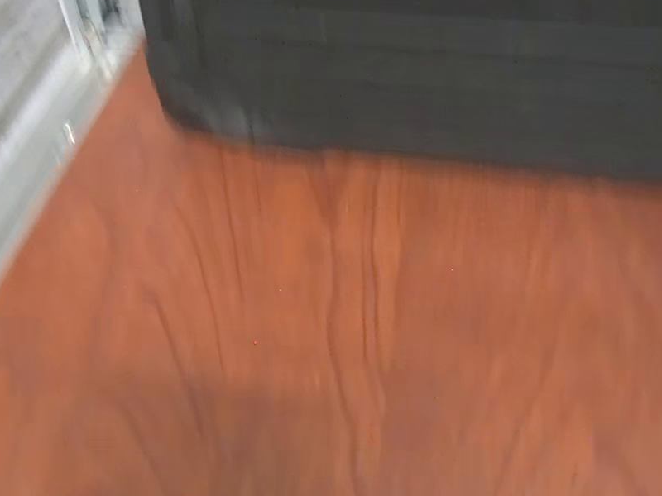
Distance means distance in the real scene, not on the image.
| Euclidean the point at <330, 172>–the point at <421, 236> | 5.9 centimetres |
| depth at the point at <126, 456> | 20.8 centimetres |
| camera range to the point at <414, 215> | 28.7 centimetres |
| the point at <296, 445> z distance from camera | 21.7 centimetres |
